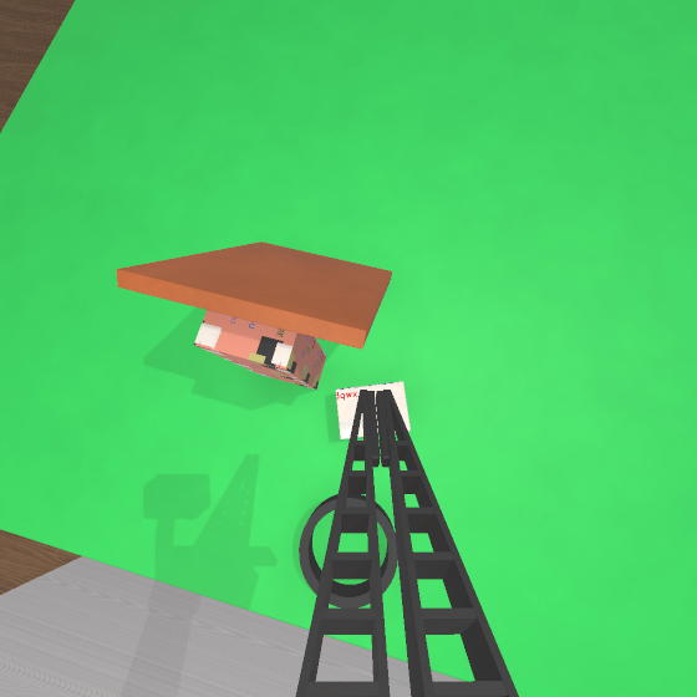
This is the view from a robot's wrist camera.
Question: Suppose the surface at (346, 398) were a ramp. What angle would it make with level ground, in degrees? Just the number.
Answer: 0

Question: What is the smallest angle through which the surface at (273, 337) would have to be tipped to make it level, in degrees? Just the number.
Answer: 0

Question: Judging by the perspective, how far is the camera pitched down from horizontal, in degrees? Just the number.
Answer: 77

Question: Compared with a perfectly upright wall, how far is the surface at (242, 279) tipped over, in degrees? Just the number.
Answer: 36

